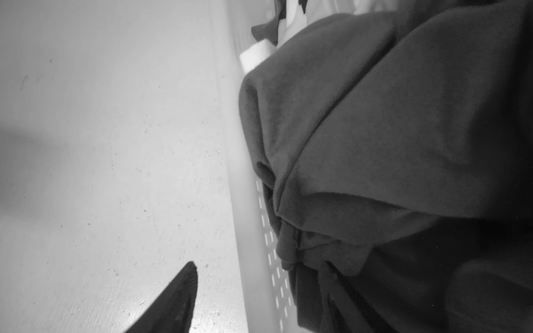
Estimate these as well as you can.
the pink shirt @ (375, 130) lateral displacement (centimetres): right by 5.5
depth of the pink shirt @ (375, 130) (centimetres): 8.5
